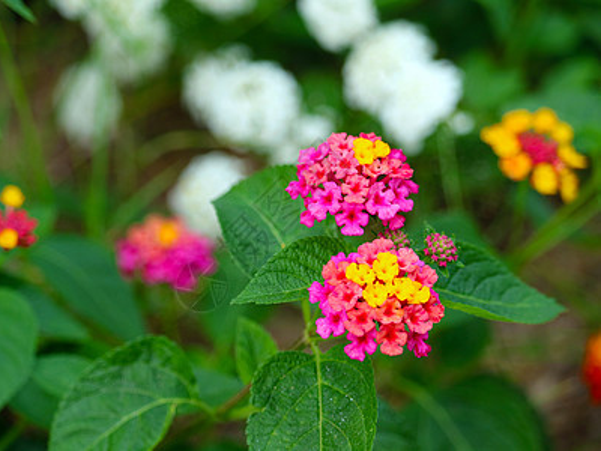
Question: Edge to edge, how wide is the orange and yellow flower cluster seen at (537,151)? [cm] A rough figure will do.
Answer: I'd put it at 3 cm.

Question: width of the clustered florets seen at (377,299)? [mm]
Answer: Best guess: 32 mm.

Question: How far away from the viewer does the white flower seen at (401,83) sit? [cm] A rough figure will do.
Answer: Its depth is about 40 cm.

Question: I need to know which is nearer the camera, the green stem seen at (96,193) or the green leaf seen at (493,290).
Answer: Going with the green leaf.

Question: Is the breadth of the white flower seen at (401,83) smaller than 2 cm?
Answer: No.

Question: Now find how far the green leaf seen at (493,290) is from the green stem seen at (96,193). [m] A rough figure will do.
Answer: That's roughly 0.20 m.

